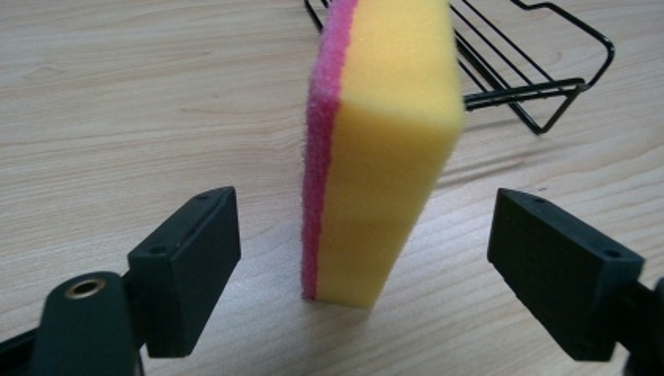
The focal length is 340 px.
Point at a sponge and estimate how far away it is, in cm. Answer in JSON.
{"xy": [386, 105], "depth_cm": 6.3}
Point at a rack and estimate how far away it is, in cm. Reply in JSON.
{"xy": [484, 57], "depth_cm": 27.4}
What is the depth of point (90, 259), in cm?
15.0
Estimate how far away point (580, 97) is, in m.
0.254
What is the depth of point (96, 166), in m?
0.179
